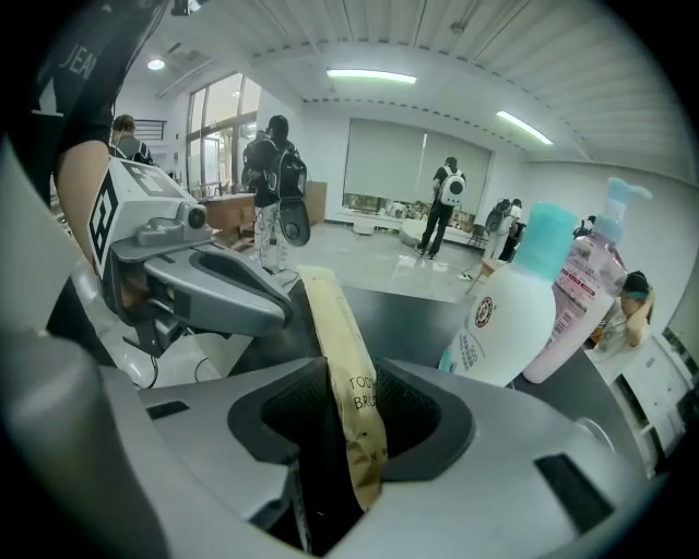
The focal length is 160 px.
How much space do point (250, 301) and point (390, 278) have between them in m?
1.979

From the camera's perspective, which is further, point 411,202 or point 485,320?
point 411,202

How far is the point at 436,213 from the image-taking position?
2.357m

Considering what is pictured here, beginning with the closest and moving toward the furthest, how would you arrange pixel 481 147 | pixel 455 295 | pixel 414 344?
pixel 414 344, pixel 455 295, pixel 481 147

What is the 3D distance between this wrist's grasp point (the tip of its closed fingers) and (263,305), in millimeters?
61

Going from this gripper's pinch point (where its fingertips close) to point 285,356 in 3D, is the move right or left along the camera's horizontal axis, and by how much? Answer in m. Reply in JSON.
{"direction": "left", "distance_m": 0.045}

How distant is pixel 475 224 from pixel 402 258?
271.1 cm

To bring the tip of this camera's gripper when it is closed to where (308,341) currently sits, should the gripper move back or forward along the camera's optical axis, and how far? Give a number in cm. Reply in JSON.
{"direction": "forward", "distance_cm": 2.8}

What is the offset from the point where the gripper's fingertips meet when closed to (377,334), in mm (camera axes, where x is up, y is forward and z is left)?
(1, 43, -32)

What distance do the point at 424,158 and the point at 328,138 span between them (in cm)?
224.9

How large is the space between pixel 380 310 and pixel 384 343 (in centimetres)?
4.5

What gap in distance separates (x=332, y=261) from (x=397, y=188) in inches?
105.73

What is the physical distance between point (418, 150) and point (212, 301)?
14.652 ft

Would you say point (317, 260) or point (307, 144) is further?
point (307, 144)

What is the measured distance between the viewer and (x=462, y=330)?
0.320 feet

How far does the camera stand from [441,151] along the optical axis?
2917 mm

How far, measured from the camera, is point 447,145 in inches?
110.99

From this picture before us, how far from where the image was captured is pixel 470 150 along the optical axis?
2.726 m

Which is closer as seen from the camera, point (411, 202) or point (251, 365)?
point (251, 365)

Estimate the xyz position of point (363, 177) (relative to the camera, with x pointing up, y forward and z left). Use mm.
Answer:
(2433, 3560, -293)

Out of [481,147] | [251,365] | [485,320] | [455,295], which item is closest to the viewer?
[485,320]

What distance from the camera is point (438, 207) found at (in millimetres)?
2287

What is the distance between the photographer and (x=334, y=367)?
110 mm

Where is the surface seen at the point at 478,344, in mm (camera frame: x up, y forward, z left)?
(-35, 71, -68)

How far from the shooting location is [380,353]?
0.131 meters

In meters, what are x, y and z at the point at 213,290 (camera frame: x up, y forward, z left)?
(-0.007, 0.081, 0.081)

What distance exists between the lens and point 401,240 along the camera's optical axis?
333.9cm
